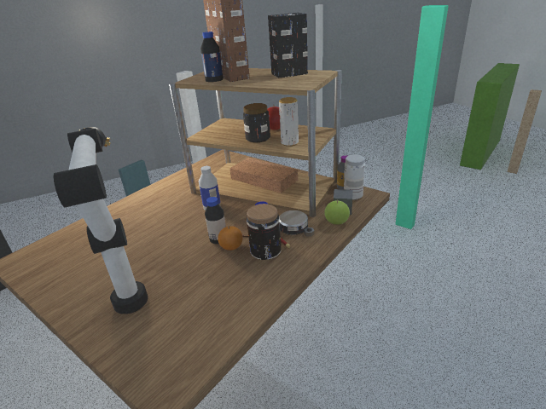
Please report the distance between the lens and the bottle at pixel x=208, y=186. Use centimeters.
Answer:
116
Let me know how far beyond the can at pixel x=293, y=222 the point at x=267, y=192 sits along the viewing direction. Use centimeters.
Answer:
20
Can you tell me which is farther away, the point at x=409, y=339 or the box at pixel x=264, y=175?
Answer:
point at x=409, y=339
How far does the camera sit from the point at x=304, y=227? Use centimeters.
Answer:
106
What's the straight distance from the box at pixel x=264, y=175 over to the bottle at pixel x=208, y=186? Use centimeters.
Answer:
21
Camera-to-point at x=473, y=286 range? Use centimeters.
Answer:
199
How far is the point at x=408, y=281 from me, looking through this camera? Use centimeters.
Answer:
205
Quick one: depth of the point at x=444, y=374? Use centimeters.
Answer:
157
